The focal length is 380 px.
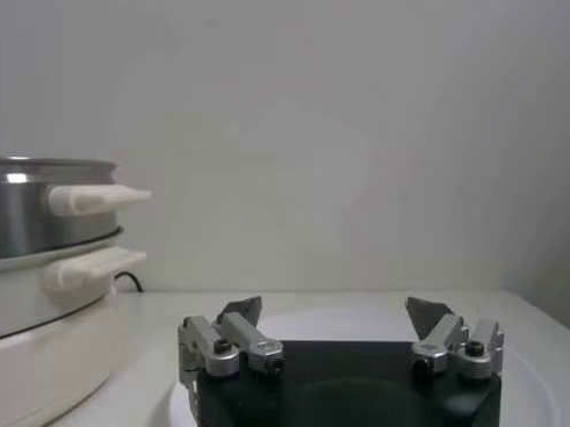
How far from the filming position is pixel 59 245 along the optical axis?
0.34m

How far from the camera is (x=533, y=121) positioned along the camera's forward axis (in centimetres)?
61.4

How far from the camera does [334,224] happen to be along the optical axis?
2.188ft

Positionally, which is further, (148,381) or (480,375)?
(148,381)

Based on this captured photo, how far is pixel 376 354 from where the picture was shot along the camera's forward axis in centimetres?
15.5

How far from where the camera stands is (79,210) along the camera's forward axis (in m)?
0.34

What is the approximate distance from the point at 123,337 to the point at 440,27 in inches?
25.66

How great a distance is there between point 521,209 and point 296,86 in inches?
17.66

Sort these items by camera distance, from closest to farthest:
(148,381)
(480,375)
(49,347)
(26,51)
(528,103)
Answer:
(480,375), (49,347), (148,381), (528,103), (26,51)

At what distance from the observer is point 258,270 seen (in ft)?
2.26

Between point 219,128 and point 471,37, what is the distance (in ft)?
1.48

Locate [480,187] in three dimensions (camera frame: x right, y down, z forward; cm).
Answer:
(34.2, -4.6, 63.6)

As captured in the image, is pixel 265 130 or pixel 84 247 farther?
pixel 265 130

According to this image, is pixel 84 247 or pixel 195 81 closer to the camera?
pixel 84 247

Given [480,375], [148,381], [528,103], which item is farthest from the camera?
[528,103]

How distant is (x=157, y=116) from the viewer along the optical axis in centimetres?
67.7

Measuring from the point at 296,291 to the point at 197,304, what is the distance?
171mm

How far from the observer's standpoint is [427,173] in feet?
2.10

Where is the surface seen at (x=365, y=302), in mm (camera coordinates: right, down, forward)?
(131, 144, 608)

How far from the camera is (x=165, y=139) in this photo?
0.68 meters

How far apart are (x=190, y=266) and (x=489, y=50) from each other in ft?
2.09

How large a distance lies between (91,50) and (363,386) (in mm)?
735

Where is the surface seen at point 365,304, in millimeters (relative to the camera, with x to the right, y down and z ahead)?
(128, 145, 594)
